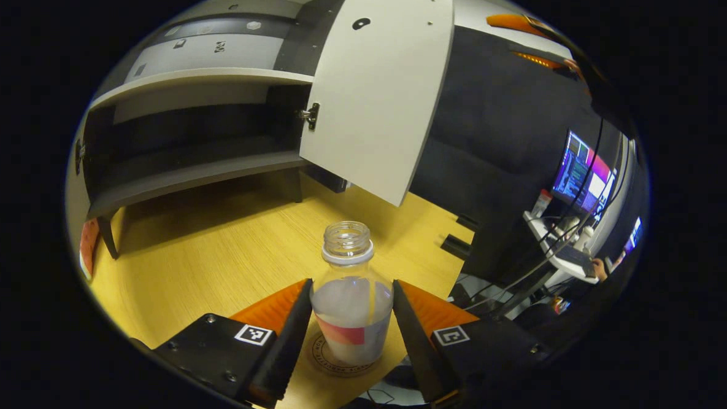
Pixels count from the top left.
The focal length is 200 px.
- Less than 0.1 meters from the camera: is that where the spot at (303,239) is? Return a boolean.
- False
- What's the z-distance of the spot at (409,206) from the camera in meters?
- 0.500 meters
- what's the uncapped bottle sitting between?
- It's between the two fingers of the gripper.
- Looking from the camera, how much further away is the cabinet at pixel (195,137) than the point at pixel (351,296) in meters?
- 0.210 meters
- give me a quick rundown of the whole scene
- A gripper with orange and black fingers is at a clear bottle with no cap on a yellowish wooden surface. Behind it is a dark and white cabinet with its white door open. Off to the right there's a black partition and a desk with a lit monitor, where someone's hand is visible.
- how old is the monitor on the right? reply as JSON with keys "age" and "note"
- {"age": null, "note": "can't tell the monitor's age from a photo"}
